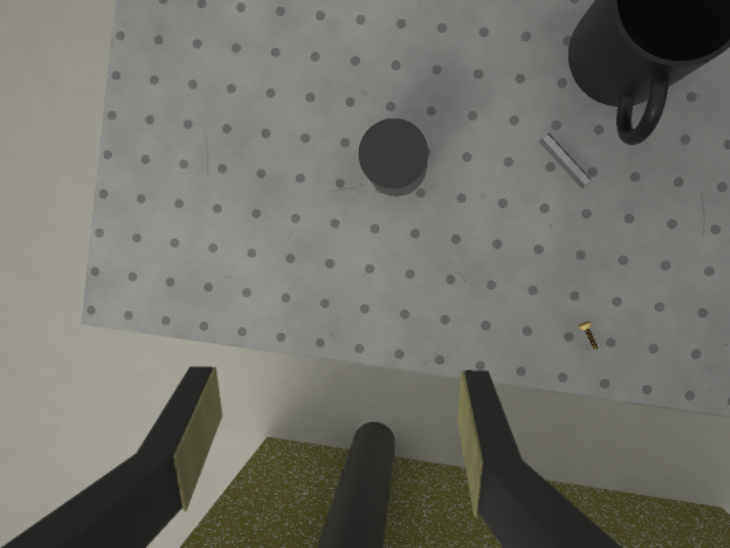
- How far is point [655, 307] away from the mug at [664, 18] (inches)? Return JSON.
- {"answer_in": 8.2}
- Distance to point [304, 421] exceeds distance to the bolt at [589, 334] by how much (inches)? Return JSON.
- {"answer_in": 32.9}
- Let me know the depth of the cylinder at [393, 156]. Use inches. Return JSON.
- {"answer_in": 15.0}
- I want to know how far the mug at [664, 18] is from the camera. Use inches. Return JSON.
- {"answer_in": 16.3}
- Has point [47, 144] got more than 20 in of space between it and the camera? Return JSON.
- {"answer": true}
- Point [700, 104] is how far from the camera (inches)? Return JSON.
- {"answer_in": 16.5}
